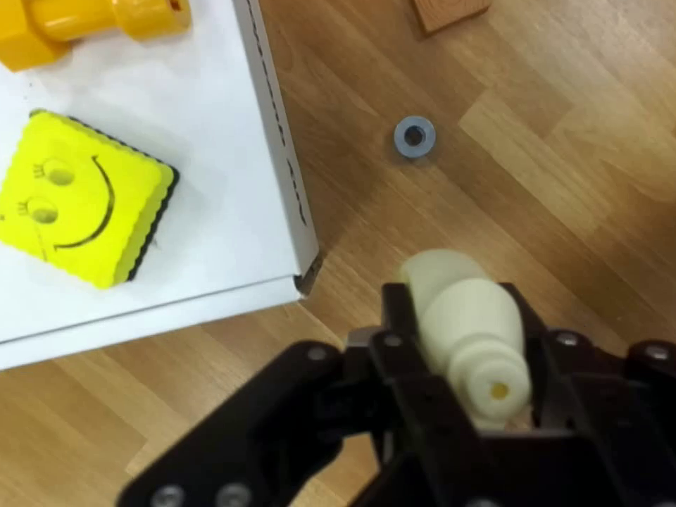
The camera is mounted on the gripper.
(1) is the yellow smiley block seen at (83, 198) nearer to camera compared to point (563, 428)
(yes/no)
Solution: no
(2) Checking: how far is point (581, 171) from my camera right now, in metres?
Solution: 0.304
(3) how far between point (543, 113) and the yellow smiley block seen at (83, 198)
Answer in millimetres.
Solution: 250
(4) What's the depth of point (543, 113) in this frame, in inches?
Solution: 11.9
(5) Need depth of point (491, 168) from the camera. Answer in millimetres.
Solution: 307
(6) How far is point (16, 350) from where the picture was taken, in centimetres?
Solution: 21.1
